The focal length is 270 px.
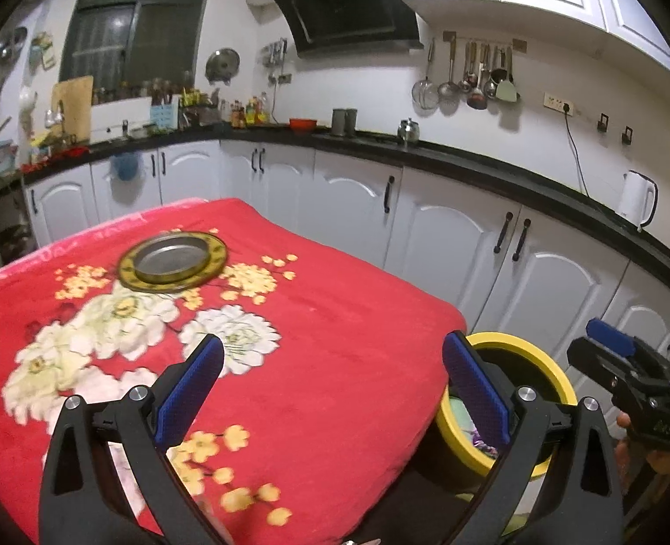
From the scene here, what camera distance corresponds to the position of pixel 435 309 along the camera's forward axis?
1.238 feet

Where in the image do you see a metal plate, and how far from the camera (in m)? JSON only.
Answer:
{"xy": [173, 262], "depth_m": 0.388}

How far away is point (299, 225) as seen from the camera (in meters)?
1.218

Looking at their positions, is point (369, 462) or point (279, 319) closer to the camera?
point (369, 462)

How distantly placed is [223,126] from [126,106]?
31.66 inches

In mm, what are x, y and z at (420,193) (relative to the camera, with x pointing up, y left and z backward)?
(246, -270, -790)

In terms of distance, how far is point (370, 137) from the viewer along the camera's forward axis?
1.289 meters

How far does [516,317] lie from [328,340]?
0.702m

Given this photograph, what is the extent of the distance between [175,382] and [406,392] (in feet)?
0.768

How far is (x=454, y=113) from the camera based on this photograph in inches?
41.55

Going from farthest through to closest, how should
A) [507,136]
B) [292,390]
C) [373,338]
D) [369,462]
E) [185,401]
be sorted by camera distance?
[507,136], [373,338], [292,390], [369,462], [185,401]

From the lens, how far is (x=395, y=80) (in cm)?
115.6

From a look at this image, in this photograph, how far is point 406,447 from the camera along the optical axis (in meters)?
0.203

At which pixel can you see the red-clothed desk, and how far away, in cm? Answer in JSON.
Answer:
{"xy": [330, 292], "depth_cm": 38.0}

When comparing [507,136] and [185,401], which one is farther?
[507,136]

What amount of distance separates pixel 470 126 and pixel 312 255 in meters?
1.119

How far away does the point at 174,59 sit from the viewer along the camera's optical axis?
50.33 inches

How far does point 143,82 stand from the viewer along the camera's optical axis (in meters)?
1.209

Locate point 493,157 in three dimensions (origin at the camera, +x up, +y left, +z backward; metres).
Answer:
(0.533, -0.750, -1.026)
